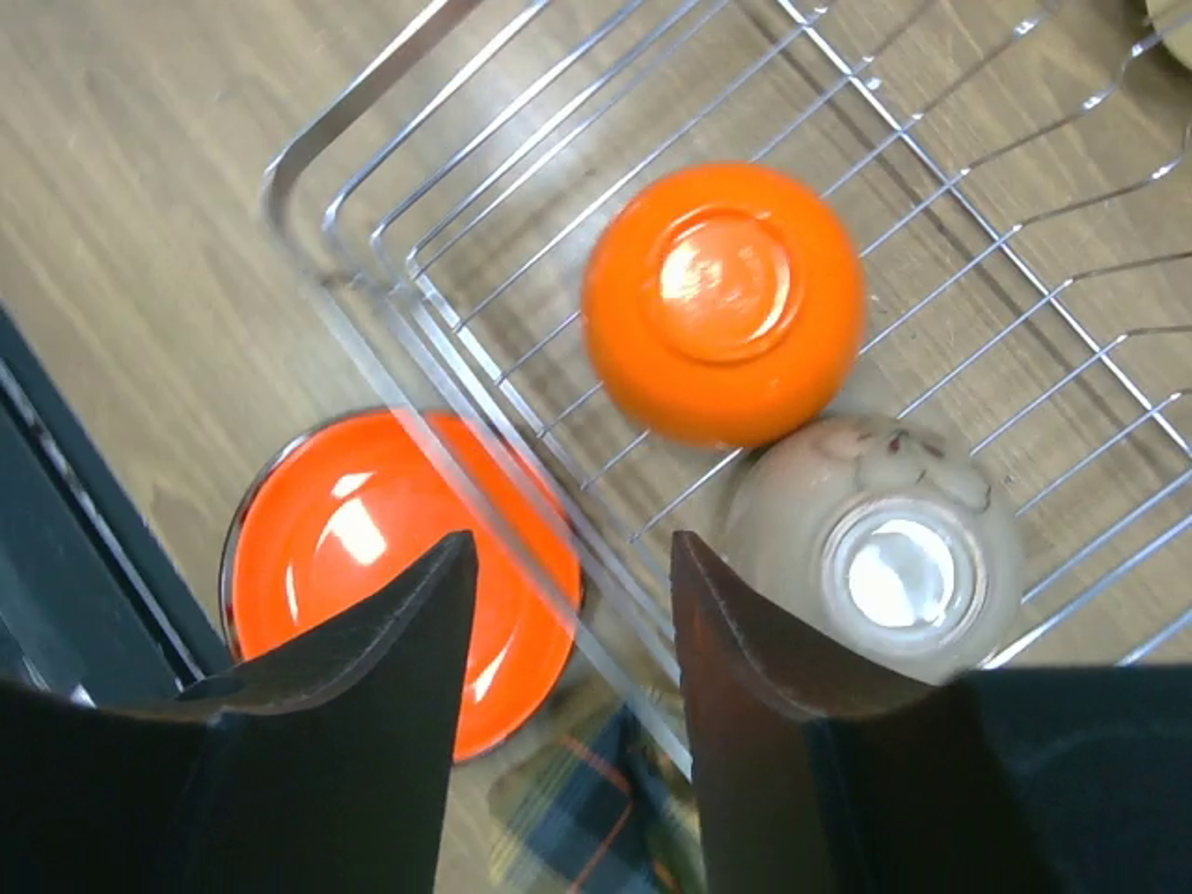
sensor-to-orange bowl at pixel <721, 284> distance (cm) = 25.1
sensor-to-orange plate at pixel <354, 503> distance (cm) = 32.8
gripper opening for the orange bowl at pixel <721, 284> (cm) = 10.5
